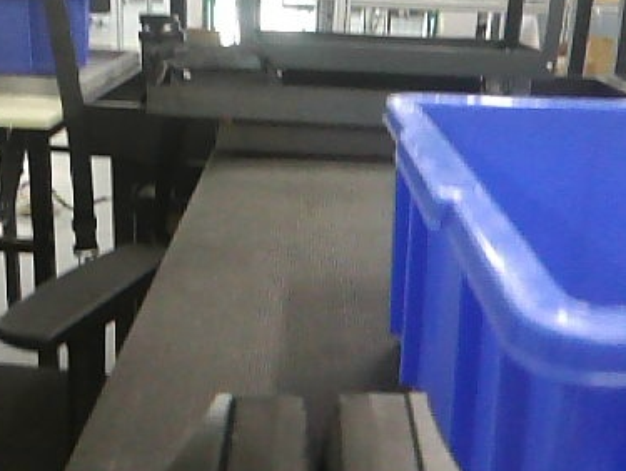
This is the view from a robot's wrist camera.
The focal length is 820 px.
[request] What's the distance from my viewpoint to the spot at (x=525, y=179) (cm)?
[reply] 53.9 cm
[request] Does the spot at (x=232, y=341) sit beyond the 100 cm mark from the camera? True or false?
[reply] False
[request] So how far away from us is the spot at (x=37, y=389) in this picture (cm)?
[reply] 115.0 cm
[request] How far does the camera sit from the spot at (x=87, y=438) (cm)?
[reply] 47.5 cm
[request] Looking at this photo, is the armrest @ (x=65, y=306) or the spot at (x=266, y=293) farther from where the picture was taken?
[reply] The armrest @ (x=65, y=306)
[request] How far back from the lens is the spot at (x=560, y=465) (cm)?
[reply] 24.3 cm
